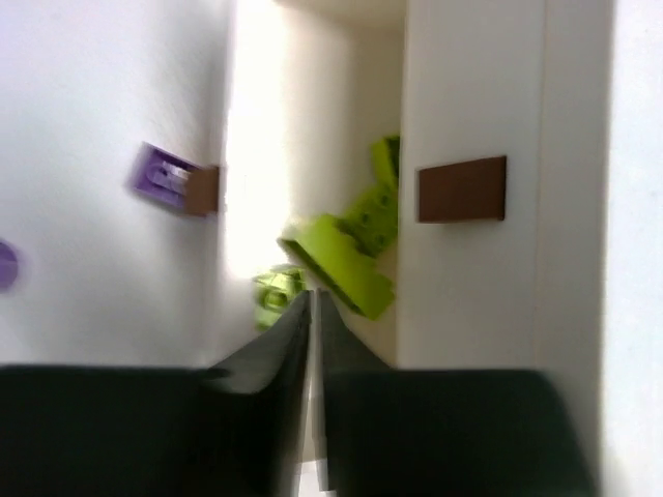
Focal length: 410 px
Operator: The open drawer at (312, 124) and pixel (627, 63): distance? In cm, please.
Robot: 16.4 centimetres
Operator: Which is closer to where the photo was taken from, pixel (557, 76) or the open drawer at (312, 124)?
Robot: Pixel (557, 76)
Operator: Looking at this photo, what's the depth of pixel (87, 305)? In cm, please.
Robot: 27.1 centimetres
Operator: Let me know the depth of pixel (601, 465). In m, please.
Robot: 0.096 metres
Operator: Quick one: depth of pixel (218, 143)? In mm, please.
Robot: 298 millimetres
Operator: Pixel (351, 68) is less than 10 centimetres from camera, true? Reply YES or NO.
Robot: NO
